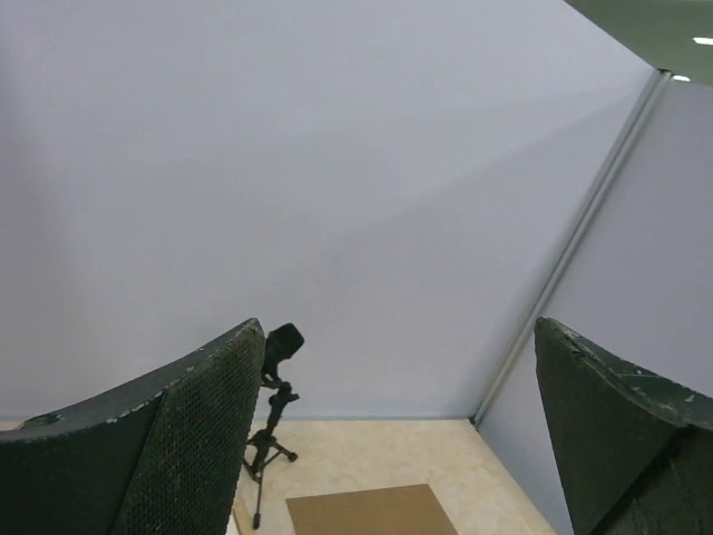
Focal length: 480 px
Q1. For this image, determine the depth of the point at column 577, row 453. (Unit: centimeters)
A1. 10.7 centimeters

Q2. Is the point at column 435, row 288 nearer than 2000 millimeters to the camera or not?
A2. yes

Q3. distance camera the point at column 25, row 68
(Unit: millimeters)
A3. 611 millimeters

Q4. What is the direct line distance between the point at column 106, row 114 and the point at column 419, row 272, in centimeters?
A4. 60.1 centimeters

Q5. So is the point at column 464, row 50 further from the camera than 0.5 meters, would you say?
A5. yes

